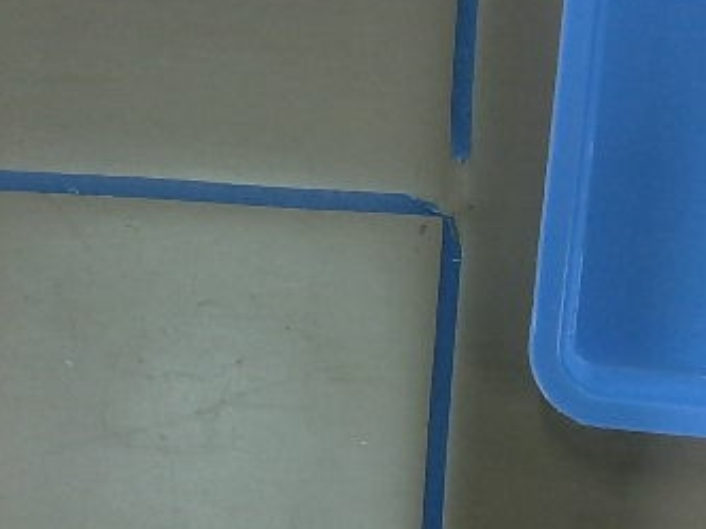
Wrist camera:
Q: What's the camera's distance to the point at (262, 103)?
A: Roughly 48.4cm from the viewpoint.
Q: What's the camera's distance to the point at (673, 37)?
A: Roughly 46.5cm from the viewpoint.
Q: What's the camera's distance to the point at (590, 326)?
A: Roughly 47.9cm from the viewpoint.
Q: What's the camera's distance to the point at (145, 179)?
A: Roughly 49.1cm from the viewpoint.
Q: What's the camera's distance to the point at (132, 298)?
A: Roughly 49.6cm from the viewpoint.
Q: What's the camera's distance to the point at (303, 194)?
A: Roughly 48.6cm from the viewpoint.
